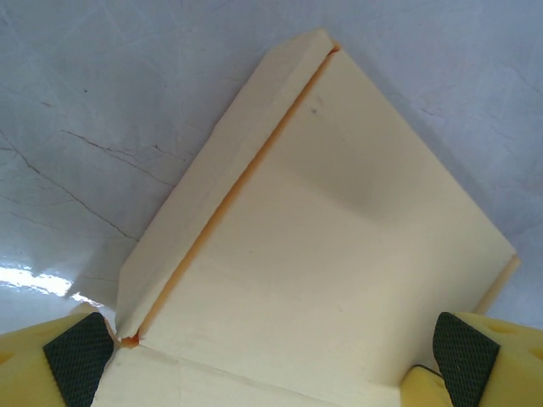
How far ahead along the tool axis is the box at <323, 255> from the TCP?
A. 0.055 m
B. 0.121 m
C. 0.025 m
C
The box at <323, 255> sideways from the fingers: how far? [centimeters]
right: 1.8 cm
